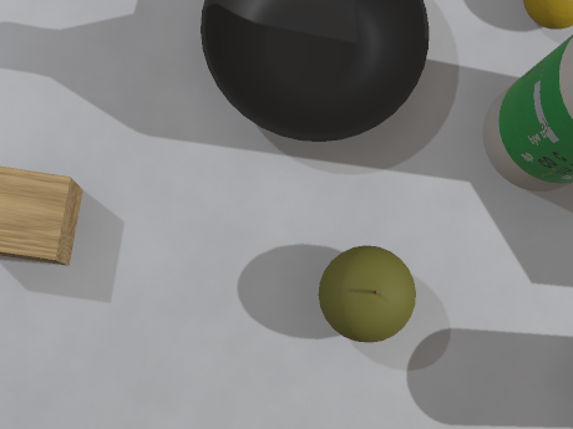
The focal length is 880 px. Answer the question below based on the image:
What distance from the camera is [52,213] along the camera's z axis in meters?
0.60

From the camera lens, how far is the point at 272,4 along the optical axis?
0.68 metres

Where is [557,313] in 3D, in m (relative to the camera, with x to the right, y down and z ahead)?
(0.206, 0.076, 0.674)

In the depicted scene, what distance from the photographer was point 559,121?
1.793 ft

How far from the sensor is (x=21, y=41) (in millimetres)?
668

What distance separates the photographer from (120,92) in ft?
2.19

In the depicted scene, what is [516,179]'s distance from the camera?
670 mm

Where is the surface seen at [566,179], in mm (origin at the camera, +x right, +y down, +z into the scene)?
(199, -25, 629)

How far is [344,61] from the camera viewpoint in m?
0.68

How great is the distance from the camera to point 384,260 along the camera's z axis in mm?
611
